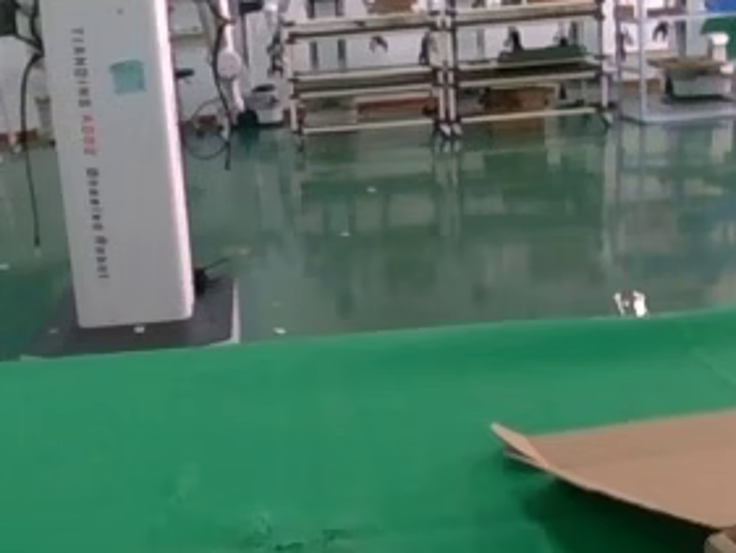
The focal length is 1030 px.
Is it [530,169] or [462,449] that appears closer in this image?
[462,449]

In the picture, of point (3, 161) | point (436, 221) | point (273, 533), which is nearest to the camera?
point (273, 533)

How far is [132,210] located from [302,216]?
5.425 ft

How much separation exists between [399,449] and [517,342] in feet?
0.745

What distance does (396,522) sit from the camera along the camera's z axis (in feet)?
2.082

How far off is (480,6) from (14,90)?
299.9 cm

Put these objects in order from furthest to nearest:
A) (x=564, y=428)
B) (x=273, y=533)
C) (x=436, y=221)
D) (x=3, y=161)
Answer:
1. (x=3, y=161)
2. (x=436, y=221)
3. (x=564, y=428)
4. (x=273, y=533)

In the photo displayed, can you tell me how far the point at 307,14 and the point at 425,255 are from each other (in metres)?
2.687

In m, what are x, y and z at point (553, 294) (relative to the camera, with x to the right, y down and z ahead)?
(0.587, 0.059, 3.385)

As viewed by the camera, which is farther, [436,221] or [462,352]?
[436,221]

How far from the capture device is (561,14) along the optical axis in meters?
5.913

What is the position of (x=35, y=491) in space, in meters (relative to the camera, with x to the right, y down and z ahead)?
(-0.226, 0.147, 0.680)

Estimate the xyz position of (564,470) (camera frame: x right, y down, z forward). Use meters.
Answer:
(0.120, 0.121, 0.658)

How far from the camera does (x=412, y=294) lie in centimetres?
345.9

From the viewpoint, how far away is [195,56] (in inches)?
228.75

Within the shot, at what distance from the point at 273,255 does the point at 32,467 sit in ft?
10.644

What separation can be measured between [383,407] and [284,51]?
5.378m

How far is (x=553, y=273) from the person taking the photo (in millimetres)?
3593

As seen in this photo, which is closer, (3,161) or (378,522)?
(378,522)

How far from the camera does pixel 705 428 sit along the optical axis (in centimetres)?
73.3

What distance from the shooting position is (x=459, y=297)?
3409 mm

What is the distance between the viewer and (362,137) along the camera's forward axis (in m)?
5.798

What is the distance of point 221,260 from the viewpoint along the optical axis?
3.885 meters
